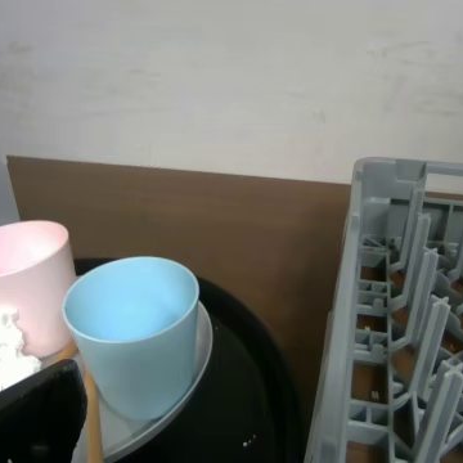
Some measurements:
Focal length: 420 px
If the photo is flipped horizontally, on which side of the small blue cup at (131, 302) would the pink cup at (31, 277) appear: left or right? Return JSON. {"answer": "right"}
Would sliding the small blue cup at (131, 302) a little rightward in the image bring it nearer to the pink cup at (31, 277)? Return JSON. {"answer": "no"}
